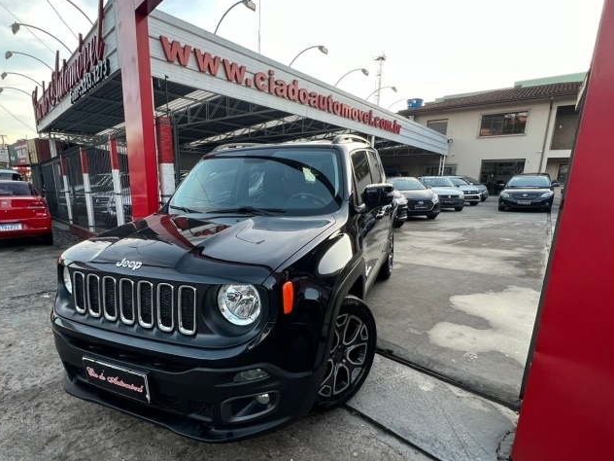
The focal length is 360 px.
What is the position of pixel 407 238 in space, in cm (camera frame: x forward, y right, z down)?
(938, 253, 24)

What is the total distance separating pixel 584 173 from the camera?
1757 millimetres

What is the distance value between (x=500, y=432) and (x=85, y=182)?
945 centimetres

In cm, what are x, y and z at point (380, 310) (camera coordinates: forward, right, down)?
(420, 84, 95)

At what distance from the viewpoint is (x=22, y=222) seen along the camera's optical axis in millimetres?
6886

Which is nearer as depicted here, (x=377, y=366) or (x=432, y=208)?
(x=377, y=366)

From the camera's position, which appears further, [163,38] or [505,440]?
[163,38]

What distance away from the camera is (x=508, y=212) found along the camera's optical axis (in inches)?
626

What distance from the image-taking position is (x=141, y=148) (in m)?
5.89

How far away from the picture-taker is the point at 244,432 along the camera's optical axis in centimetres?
162

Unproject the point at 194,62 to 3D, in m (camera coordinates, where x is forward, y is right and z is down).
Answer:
(9.54, -3.00, -4.39)

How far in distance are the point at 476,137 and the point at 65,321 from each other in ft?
102

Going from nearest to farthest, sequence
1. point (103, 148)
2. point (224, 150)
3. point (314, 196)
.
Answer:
point (314, 196), point (224, 150), point (103, 148)

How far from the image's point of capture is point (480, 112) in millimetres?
28580

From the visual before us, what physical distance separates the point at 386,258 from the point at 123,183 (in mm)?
5438

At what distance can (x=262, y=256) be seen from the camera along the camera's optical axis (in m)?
1.79

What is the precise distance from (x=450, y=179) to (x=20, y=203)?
18.1 metres

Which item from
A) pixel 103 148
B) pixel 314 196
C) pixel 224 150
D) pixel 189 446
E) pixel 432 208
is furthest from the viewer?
pixel 432 208

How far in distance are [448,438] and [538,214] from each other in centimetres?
1573

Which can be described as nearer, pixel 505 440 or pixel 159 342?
pixel 159 342

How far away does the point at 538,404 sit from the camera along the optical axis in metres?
1.93

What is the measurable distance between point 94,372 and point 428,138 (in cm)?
2712

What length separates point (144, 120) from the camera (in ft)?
19.0
